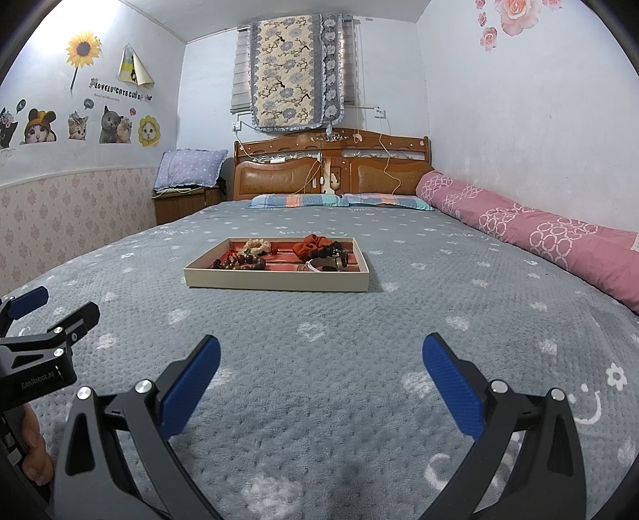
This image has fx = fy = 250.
Is distance camera to the cream tray located at x=276, y=282 smaller than 74 centimetres? True or false? Answer: true
Does pixel x=326, y=115 appear deeper in the image than pixel x=518, y=326? True or false? Answer: true
How far apart, point to point, are pixel x=518, y=326 and the cream tray located at x=276, y=282? Answer: About 38.4 centimetres apart.
Would you say pixel x=420, y=307 or pixel x=440, y=233 is farther from the camera? Answer: Probably pixel x=440, y=233.
is pixel x=240, y=338 further away than 43 centimetres from cam
True or false? Answer: false
When you look at this picture and think about how far things are from the camera, which would you say is nearer, pixel x=496, y=166 or pixel x=251, y=158? Answer: Going with pixel x=496, y=166.
distance from pixel x=251, y=158 to pixel x=420, y=307? Answer: I get 215.0 centimetres.
How far do you reckon pixel x=440, y=233 is from pixel x=496, y=166? Answer: Somewhere around 71.2 centimetres.
